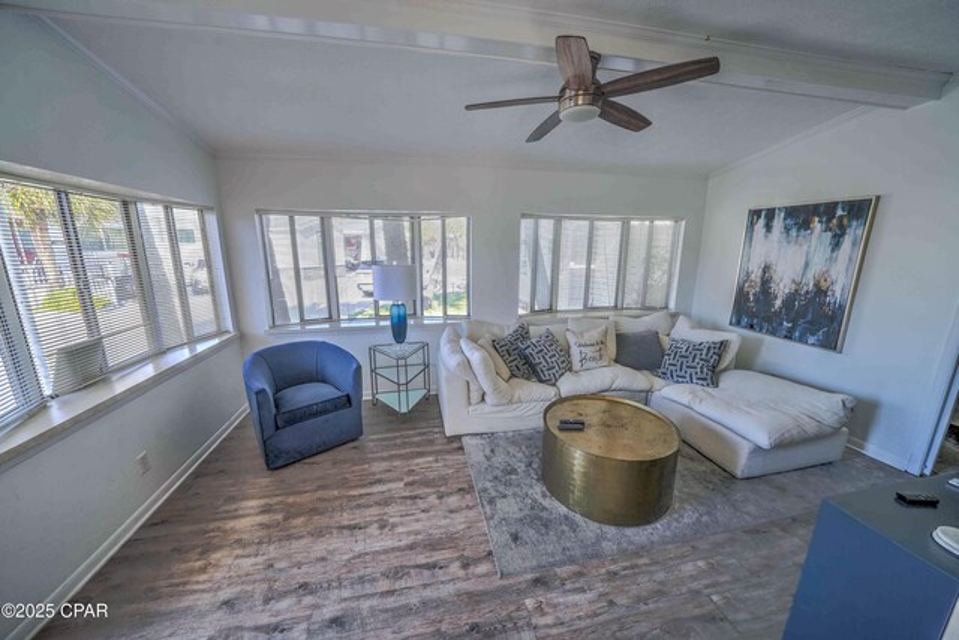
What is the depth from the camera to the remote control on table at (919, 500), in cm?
94.4
